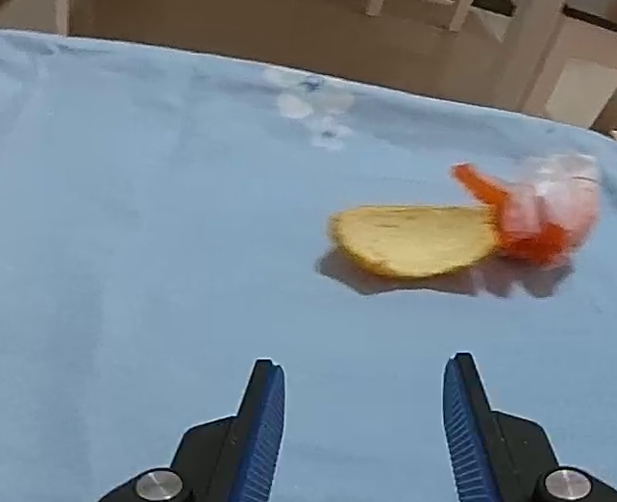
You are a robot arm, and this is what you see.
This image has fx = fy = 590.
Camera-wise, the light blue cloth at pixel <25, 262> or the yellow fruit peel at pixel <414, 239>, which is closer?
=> light blue cloth
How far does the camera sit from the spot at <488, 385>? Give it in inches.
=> 8.8
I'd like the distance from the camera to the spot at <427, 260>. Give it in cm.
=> 25.1
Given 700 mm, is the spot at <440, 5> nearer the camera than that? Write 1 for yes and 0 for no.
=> 0
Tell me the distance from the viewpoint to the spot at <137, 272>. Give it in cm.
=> 22.5
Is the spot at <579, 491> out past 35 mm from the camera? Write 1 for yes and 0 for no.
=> 1
